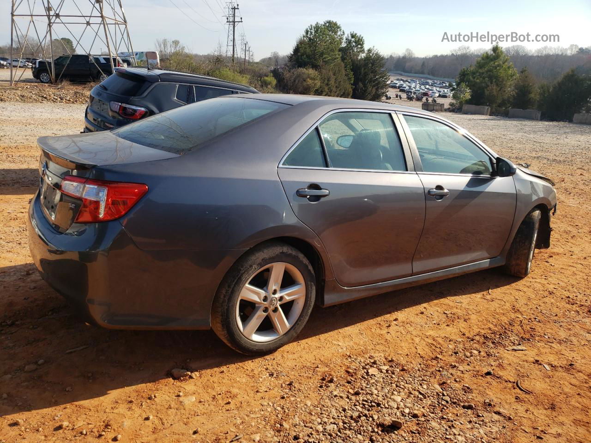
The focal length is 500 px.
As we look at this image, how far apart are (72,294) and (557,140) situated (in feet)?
79.4

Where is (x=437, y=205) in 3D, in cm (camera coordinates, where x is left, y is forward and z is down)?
(-111, 393, -13)

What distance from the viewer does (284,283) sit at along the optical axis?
3.29m

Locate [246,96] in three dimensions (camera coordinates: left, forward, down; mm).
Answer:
(401, 4137, -1032)

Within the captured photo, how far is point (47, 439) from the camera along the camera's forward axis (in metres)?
2.38

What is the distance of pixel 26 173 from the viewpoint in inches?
314

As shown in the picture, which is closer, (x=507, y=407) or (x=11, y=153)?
(x=507, y=407)

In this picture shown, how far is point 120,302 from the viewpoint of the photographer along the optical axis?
269cm

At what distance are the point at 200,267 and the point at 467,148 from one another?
2.79m

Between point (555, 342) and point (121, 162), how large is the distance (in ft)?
11.1

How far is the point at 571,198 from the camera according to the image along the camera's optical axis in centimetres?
927

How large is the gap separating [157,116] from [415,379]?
8.90ft

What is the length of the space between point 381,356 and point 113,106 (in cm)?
547

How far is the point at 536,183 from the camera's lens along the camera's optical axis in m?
4.86

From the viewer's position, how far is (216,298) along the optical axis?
116 inches

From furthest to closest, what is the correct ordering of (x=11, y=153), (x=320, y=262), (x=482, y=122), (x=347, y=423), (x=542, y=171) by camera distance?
(x=482, y=122) → (x=542, y=171) → (x=11, y=153) → (x=320, y=262) → (x=347, y=423)

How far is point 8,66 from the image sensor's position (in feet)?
192

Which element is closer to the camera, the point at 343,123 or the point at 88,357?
the point at 88,357

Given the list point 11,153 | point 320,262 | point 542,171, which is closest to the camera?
point 320,262

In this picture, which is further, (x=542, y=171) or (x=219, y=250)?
(x=542, y=171)

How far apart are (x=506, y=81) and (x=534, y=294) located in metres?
65.9

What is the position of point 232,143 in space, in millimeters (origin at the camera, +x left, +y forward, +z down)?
(385, 3070, -478)

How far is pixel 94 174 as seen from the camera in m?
2.66
